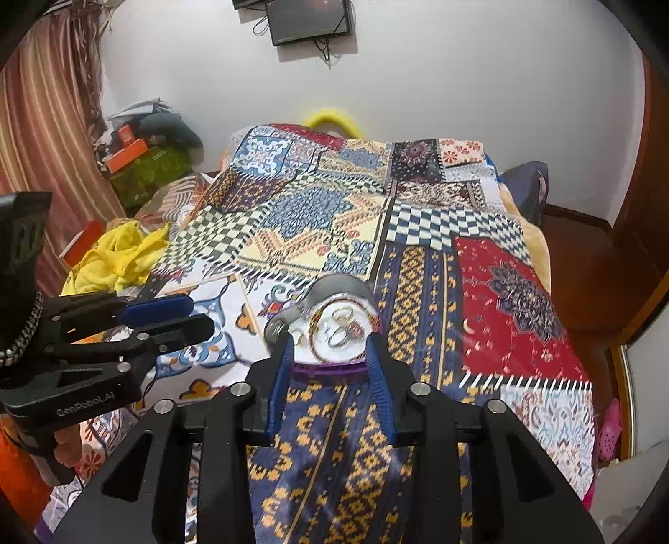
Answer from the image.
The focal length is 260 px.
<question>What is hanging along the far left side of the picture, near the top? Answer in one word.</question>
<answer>Curtain</answer>
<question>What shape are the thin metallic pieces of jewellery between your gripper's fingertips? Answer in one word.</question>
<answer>Round</answer>
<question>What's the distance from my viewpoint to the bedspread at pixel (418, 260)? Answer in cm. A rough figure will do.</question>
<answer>The depth of the bedspread at pixel (418, 260) is 27 centimeters.</answer>
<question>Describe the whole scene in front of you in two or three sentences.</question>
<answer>A bed covered with a colourful patchwork-patterned cloth stands in a room with plain pale walls, and a small container holding ring-shaped jewellery sits on it near the black and blue gripper fingers. To the left are a striped curtain, a yellow cloth and a pile of assorted belongings. A dark screen is mounted high on the wall with cables hanging from it, and there is dark brown flooring on the right.</answer>
